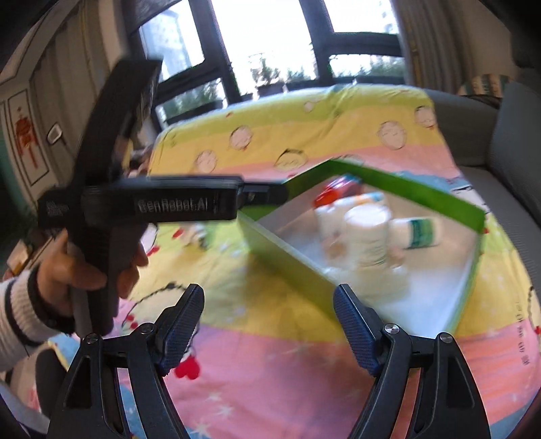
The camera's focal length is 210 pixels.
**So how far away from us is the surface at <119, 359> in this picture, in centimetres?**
From where the picture was taken, the surface at <119, 359> is about 5.5 cm away.

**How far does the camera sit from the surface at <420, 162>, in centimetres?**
From where the picture was taken, the surface at <420, 162> is about 39.9 cm away.

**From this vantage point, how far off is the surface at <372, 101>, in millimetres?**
The z-distance from the camera to the surface at <372, 101> is 447 mm.

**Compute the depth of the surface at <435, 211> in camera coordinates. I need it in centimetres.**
The surface at <435, 211> is at a depth of 21.7 cm.

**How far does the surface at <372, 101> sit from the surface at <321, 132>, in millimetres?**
Taking depth into account, the surface at <321, 132> and the surface at <372, 101> are 184 mm apart.

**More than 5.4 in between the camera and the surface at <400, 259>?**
Yes.

